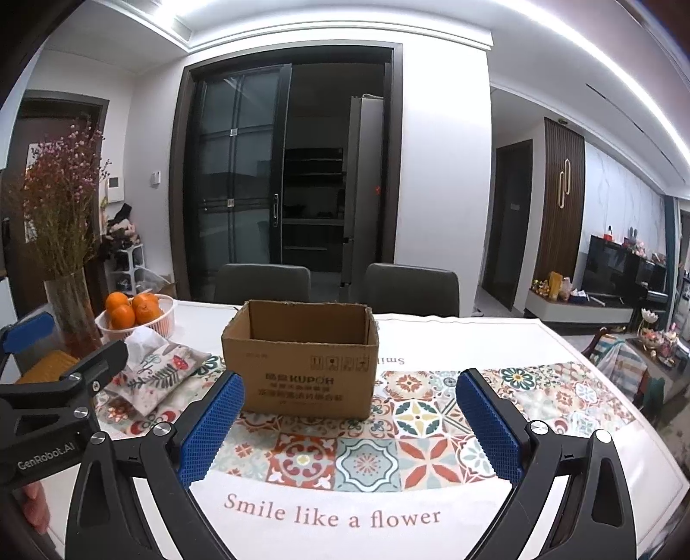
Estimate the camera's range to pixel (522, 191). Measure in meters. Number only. 2.492
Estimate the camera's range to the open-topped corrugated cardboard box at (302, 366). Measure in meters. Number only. 0.364
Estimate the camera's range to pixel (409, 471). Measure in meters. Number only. 0.309
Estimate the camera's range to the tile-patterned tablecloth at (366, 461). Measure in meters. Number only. 0.329
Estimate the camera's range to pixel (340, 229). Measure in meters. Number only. 3.398
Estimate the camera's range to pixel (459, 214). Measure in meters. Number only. 1.468
